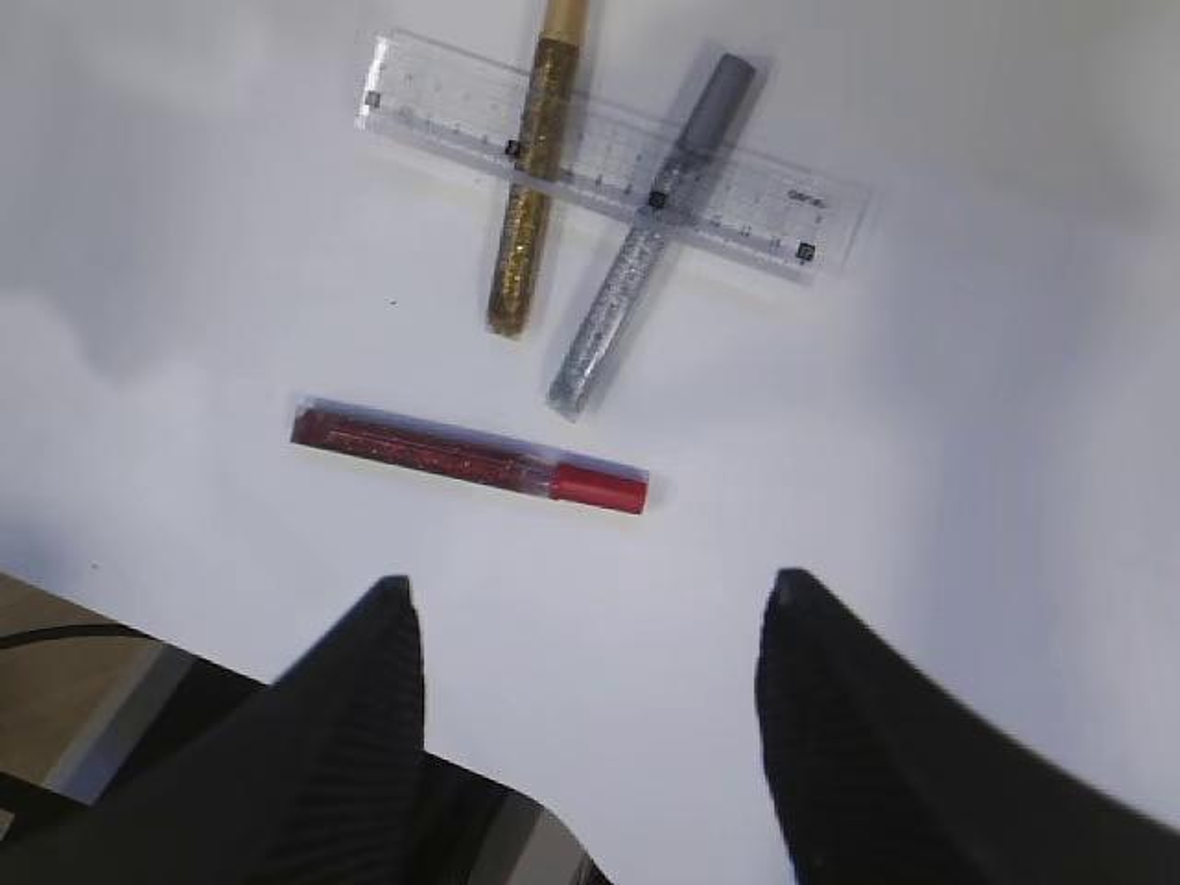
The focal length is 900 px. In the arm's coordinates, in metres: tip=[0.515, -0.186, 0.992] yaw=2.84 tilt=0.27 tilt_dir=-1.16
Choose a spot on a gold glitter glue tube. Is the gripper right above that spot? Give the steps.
Gold glitter glue tube: pixel (555, 65)
Where the gripper would land: (675, 353)
Offset right in the image ~ -0.040 m
Offset up in the image ~ 0.094 m
Image right, in the arm's axes = (cos(yaw), sin(yaw)) = (cos(2.84), sin(2.84)) = (-0.955, 0.297)
Image up, in the arm's axes = (-sin(yaw), cos(yaw)) = (-0.297, -0.955)
Move = offset right * image right + offset up * image up = -0.040 * (-0.955, 0.297) + 0.094 * (-0.297, -0.955) = (0.010, -0.102) m
Target = tip + move = (0.515, -0.186) + (0.010, -0.102) = (0.525, -0.288) m
Distance to move = sqrt(0.010**2 + (-0.102)**2) = 0.102 m
Lined up (within 0.02 m)? 0.102 >= 0.02, so no
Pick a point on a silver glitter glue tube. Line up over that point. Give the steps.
Silver glitter glue tube: pixel (673, 188)
Where the gripper would land: (675, 353)
Offset right in the image ~ -0.001 m
Offset up in the image ~ 0.055 m
Image right, in the arm's axes = (cos(yaw), sin(yaw)) = (cos(2.84), sin(2.84)) = (-0.955, 0.297)
Image up, in the arm's axes = (-sin(yaw), cos(yaw)) = (-0.297, -0.955)
Move = offset right * image right + offset up * image up = -0.001 * (-0.955, 0.297) + 0.055 * (-0.297, -0.955) = (-0.015, -0.053) m
Target = tip + move = (0.515, -0.186) + (-0.015, -0.053) = (0.500, -0.239) m
Distance to move = sqrt((-0.015)**2 + (-0.053)**2) = 0.055 m
Lined up to begin with (within 0.02 m)? 0.055 >= 0.02, so no
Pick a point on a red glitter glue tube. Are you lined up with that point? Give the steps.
Red glitter glue tube: pixel (402, 443)
Where the gripper would land: (675, 353)
Offset right in the image ~ -0.096 m
Offset up in the image ~ -0.033 m
Image right, in the arm's axes = (cos(yaw), sin(yaw)) = (cos(2.84), sin(2.84)) = (-0.955, 0.297)
Image up, in the arm's axes = (-sin(yaw), cos(yaw)) = (-0.297, -0.955)
Move = offset right * image right + offset up * image up = -0.096 * (-0.955, 0.297) + (-0.033) * (-0.297, -0.955) = (0.101, 0.003) m
Target = tip + move = (0.515, -0.186) + (0.101, 0.003) = (0.616, -0.183) m
Distance to move = sqrt(0.101**2 + 0.003**2) = 0.101 m
Lined up (within 0.02 m)? 0.101 >= 0.02, so no
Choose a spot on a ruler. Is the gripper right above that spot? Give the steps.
Ruler: pixel (784, 220)
Where the gripper would land: (675, 353)
Offset right in the image ~ 0.035 m
Offset up in the image ~ 0.045 m
Image right, in the arm's axes = (cos(yaw), sin(yaw)) = (cos(2.84), sin(2.84)) = (-0.955, 0.297)
Image up, in the arm's axes = (-sin(yaw), cos(yaw)) = (-0.297, -0.955)
Move = offset right * image right + offset up * image up = 0.035 * (-0.955, 0.297) + 0.045 * (-0.297, -0.955) = (-0.047, -0.033) m
Target = tip + move = (0.515, -0.186) + (-0.047, -0.033) = (0.468, -0.219) m
Distance to move = sqrt((-0.047)**2 + (-0.033)**2) = 0.057 m
Lined up (within 0.02 m)? 0.057 >= 0.02, so no
